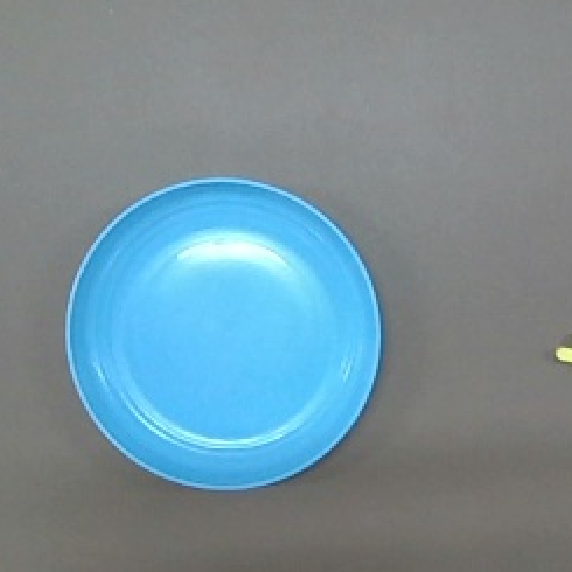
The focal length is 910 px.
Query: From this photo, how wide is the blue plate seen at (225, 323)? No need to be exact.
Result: I'd put it at 20 cm.
